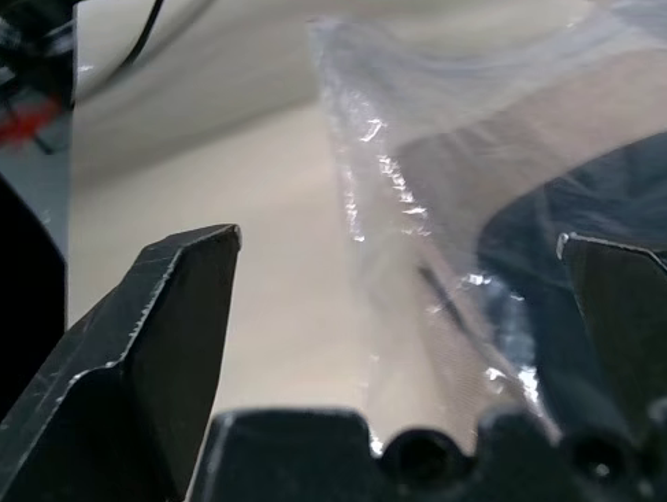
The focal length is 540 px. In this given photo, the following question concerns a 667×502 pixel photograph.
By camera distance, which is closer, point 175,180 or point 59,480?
point 59,480

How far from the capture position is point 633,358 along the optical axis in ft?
0.258

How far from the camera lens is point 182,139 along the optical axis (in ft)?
1.147

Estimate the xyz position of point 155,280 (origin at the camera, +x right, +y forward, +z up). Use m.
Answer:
(-0.023, 0.071, -0.004)

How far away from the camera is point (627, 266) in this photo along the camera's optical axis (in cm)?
8.0

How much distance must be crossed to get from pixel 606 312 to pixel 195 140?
30.1 cm

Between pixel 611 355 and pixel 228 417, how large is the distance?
2.50 inches

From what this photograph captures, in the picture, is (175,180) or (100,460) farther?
(175,180)

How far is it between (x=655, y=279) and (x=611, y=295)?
0.040 ft

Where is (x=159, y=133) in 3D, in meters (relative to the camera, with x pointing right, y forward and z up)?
(-0.115, 0.359, 0.078)

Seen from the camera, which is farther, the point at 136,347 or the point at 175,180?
the point at 175,180

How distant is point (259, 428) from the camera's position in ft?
0.173

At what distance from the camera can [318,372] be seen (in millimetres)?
207

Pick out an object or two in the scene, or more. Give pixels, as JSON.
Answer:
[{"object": "crinkled bag", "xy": [382, 140]}]

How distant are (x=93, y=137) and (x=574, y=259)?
355mm

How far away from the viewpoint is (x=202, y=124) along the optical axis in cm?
35.6

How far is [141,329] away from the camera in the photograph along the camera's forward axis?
0.208 ft

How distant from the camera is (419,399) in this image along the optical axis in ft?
0.620
